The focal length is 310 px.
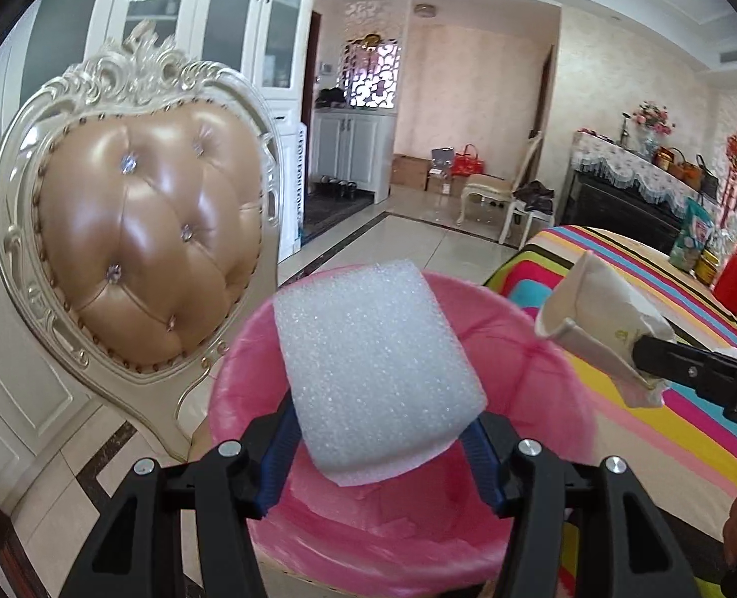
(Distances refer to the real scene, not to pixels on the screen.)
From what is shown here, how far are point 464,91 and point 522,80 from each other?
785mm

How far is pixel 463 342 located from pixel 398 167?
3960mm

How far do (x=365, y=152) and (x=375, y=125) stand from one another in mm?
303

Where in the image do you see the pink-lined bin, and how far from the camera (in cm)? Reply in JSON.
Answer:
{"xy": [548, 383], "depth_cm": 19.6}

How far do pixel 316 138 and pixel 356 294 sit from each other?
3.42 m

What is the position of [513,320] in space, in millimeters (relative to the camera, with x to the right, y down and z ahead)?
(120, 17, 237)

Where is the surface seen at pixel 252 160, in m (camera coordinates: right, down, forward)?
(-0.208, -0.249, 0.488)

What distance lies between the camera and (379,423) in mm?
73

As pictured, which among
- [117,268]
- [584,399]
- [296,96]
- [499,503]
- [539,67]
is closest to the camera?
[499,503]

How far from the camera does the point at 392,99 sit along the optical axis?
2764 millimetres

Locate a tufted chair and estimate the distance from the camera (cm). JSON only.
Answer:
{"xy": [145, 242], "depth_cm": 30.7}

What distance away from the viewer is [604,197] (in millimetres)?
1757

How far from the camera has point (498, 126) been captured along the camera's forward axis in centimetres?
322.7

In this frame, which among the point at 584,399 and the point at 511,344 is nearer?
the point at 584,399

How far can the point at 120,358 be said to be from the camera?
11.87 inches

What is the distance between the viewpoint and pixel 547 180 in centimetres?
223.2

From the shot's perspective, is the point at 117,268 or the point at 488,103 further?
the point at 488,103

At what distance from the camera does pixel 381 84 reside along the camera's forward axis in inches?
106.83

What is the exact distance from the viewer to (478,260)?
224.8 cm
